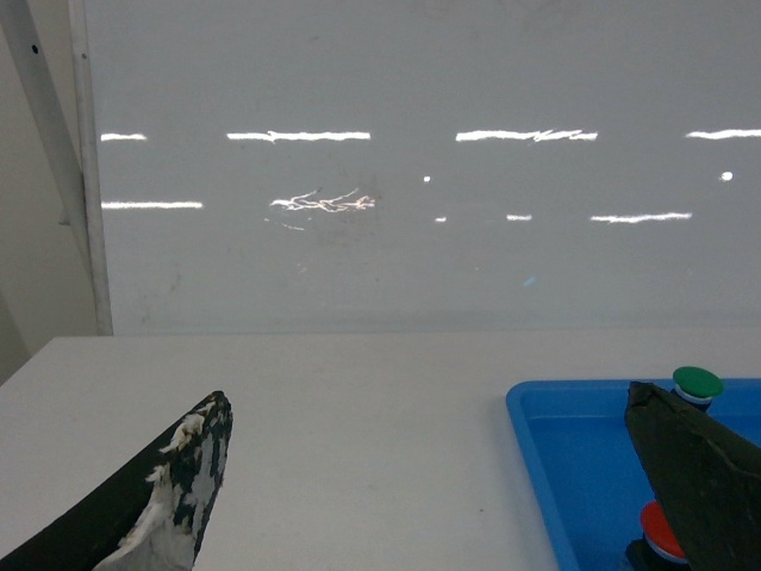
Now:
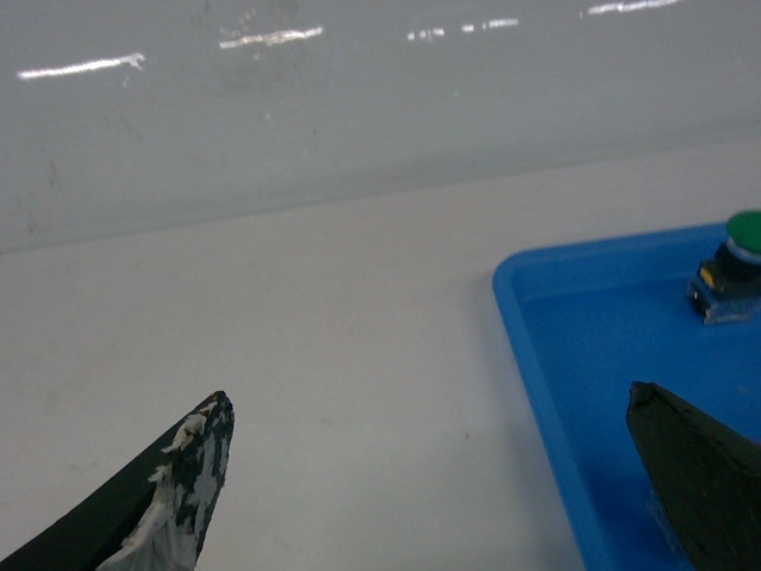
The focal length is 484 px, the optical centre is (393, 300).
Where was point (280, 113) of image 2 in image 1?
[354, 262]
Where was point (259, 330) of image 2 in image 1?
[320, 417]
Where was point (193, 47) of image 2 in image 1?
[303, 211]
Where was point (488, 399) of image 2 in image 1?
[499, 487]
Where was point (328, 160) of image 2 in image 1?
[382, 300]
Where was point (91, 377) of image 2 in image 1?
hidden
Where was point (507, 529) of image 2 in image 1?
out of view
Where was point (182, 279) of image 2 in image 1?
[261, 372]
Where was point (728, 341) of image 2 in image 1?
hidden
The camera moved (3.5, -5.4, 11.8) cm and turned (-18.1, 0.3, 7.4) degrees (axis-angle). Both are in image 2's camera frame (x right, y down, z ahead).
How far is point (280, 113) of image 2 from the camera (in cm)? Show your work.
In image 1: (354, 262)
Lens distortion: small
Without the rotation = (354, 262) rotated by (18.1, -0.3, -7.4) degrees = (333, 105)
Shift in x = 333 - 280 = 53 px
Pixels from centre = 333 - 393 = -60 px
Depth = (focal length * move right - pixels from centre * move ahead) / shift = (484 * 3.5 - (-60) * 11.8) / 53 = (1694 - (-708)) / 53 = 2402 / 53 = 45.3 cm
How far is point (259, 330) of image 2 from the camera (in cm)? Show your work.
In image 1: (320, 417)
Lens distortion: small
Without the rotation = (320, 417) rotated by (18.1, -0.3, -7.4) degrees = (325, 271)
Shift in x = 325 - 259 = 66 px
Pixels from centre = 325 - 393 = -68 px
Depth = (focal length * move right - pixels from centre * move ahead) / shift = (484 * 3.5 - (-68) * 11.8) / 66 = (1694 - (-802.4)) / 66 = 2496.4 / 66 = 37.8 cm
